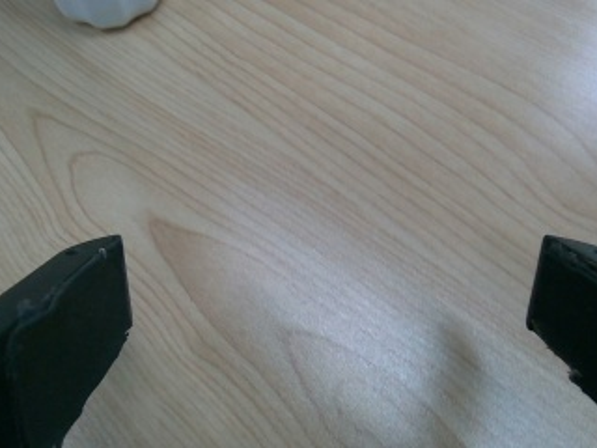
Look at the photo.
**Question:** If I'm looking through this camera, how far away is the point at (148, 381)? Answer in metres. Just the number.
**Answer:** 0.109

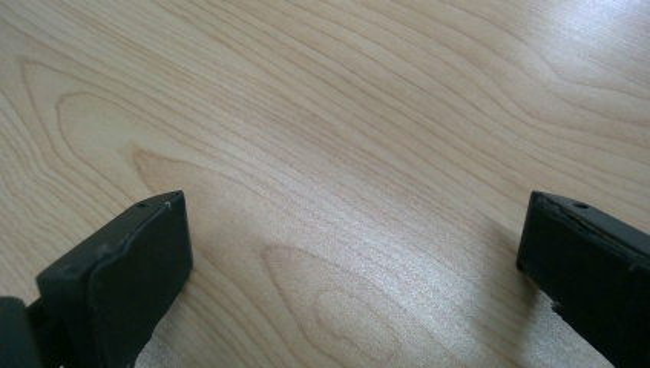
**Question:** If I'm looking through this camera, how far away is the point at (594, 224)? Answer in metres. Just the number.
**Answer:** 0.065

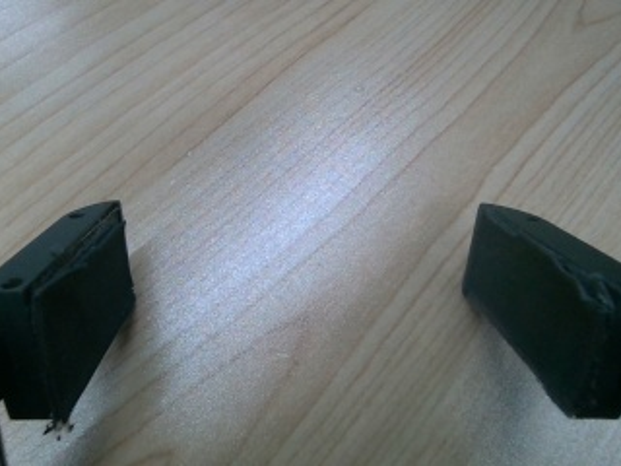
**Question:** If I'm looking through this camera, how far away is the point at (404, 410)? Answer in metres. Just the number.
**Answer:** 0.094

